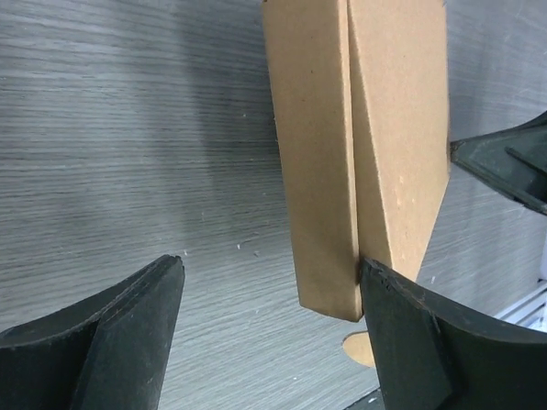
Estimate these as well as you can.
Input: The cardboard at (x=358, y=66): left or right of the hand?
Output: Right
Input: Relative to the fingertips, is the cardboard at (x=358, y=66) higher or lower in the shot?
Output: Higher
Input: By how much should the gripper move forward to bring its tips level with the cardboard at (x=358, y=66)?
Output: 4.1 centimeters
